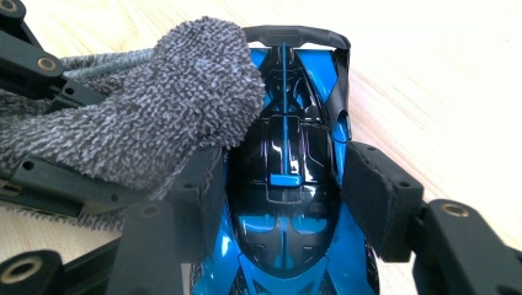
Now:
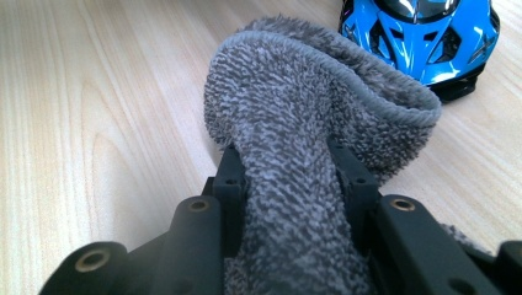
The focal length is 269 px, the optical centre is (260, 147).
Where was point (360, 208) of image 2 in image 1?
moved
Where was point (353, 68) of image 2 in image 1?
moved
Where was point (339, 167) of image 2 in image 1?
moved
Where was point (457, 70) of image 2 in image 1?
out of view
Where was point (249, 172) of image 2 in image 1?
moved
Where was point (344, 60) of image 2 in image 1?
moved
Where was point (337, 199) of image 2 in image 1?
moved
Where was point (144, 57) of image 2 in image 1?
out of view
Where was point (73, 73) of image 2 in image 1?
out of view
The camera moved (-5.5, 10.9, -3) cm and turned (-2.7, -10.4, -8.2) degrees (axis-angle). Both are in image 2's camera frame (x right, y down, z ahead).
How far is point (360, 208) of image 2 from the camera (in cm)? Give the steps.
In image 1: it moved, so can't triangulate
Estimated depth: about 7.1 cm
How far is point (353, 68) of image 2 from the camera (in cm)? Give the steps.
In image 1: it moved, so can't triangulate
Estimated depth: about 8.8 cm
